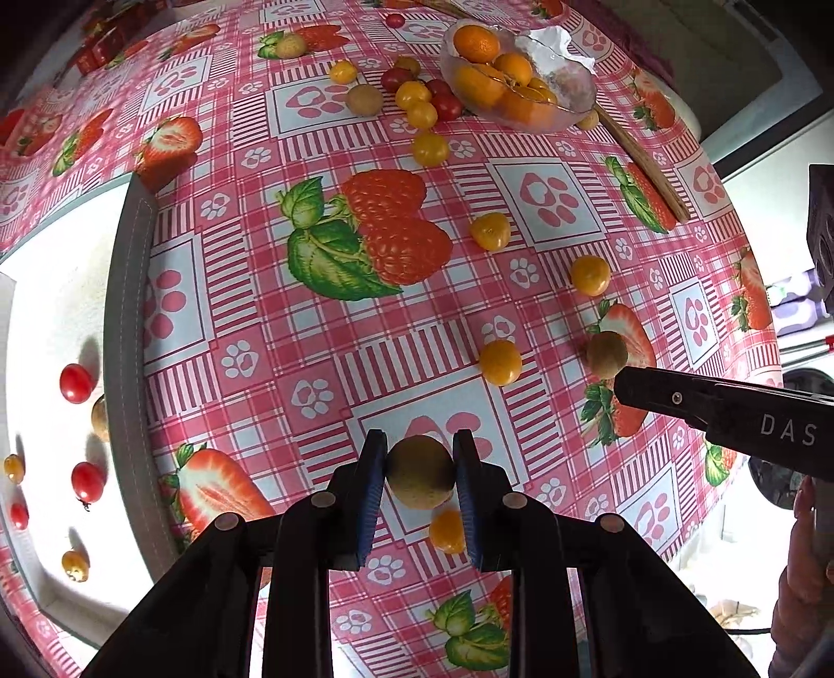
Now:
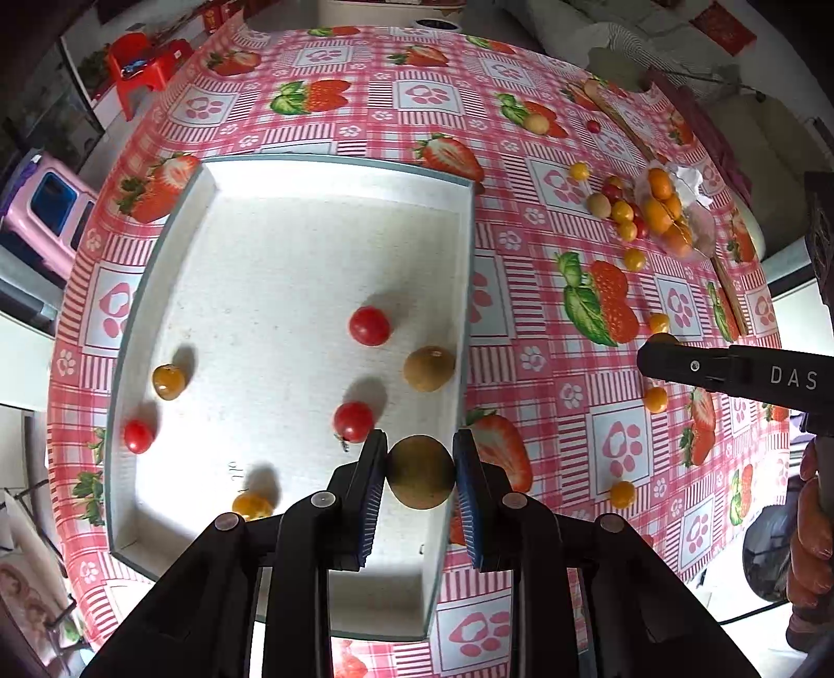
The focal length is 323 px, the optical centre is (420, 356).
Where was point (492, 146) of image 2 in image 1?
[225, 100]
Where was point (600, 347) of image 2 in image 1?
[361, 304]
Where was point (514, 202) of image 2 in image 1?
[231, 153]
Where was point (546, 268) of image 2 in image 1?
[261, 220]
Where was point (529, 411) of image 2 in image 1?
[248, 436]
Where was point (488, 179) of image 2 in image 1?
[205, 142]
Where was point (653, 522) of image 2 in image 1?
hidden
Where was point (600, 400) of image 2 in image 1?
[372, 391]
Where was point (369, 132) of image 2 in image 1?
[107, 158]
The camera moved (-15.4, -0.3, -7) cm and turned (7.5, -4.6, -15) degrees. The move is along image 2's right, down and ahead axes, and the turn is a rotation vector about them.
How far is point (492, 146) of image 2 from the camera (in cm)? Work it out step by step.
Same point in image 1: (225, 100)
Lens distortion: too large to triangulate
Depth ≈ 26.1 cm
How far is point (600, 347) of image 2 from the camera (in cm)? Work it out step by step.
Same point in image 1: (361, 304)
Lens distortion: too large to triangulate
Depth ≈ 22.7 cm
